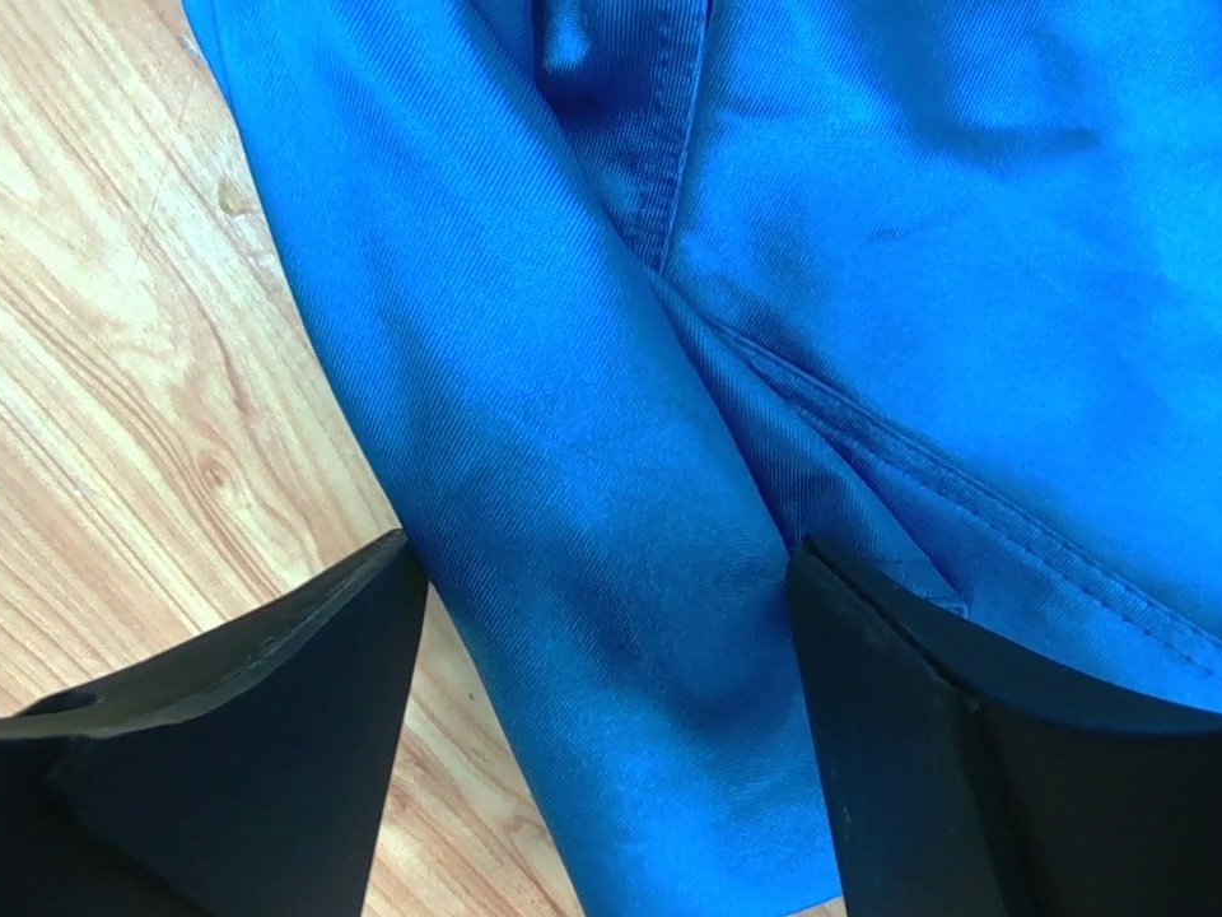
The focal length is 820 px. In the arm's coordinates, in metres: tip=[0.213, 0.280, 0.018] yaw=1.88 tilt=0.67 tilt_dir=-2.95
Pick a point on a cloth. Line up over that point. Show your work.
Cloth: pixel (931, 282)
Going straight down, the gripper lands at: (603, 549)
Gap right in the image ≈ 0.058 m
Gap up in the image ≈ 0.047 m
Image right, in the arm's axes = (cos(yaw), sin(yaw)) = (cos(1.88), sin(1.88)) = (-0.304, 0.953)
Image up, in the arm's axes = (-sin(yaw), cos(yaw)) = (-0.953, -0.304)
Move = gap right × image right + gap up × image up = 0.058 × (-0.304, 0.953) + 0.047 × (-0.953, -0.304) = (-0.062, 0.041) m
Goal = tip + move = (0.213, 0.280) + (-0.062, 0.041) = (0.151, 0.321) m
Length of the move = √((-0.062)² + 0.041²) = 0.074 m
Lined up before moving (within 0.02 m)? 0.074 ≥ 0.02, so no
